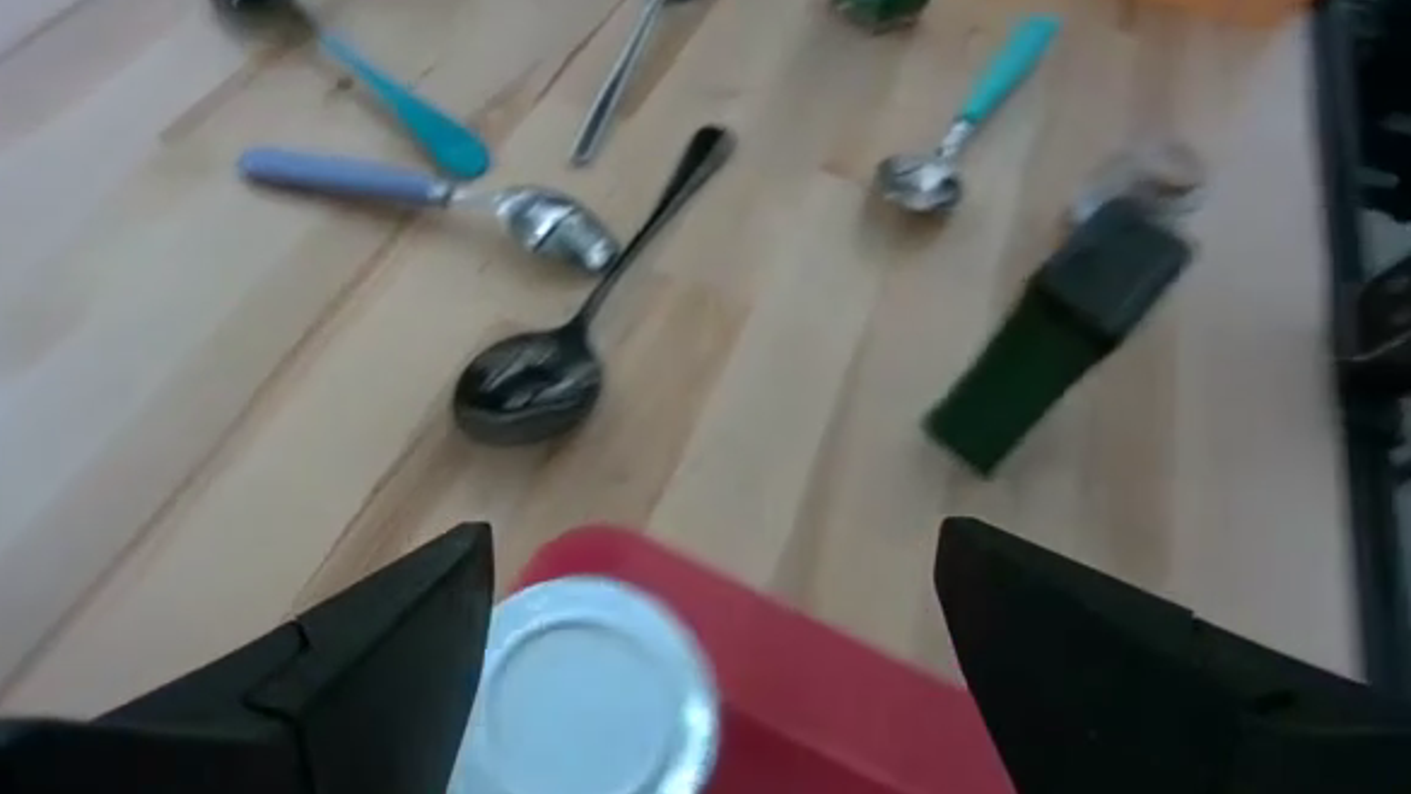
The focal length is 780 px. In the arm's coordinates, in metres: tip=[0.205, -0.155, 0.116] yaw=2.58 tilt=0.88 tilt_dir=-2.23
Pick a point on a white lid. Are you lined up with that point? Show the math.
White lid: at (594, 725)
Going straight down, the gripper lands at: (687, 610)
Offset right in the image ≈ -0.016 m
Offset up in the image ≈ -0.020 m
Image right, in the arm's axes = (cos(yaw), sin(yaw)) = (cos(2.58), sin(2.58)) = (-0.846, 0.533)
Image up, in the arm's axes = (-sin(yaw), cos(yaw)) = (-0.533, -0.846)
Move = offset right * image right + offset up * image up = -0.016 * (-0.846, 0.533) + (-0.020) * (-0.533, -0.846) = (0.024, 0.008) m
Goal = tip + move = (0.205, -0.155) + (0.024, 0.008) = (0.229, -0.147) m
Distance to move = sqrt(0.024^2 + 0.008^2) = 0.025 m
Lined up (within 0.02 m)? 0.025 >= 0.02, so no
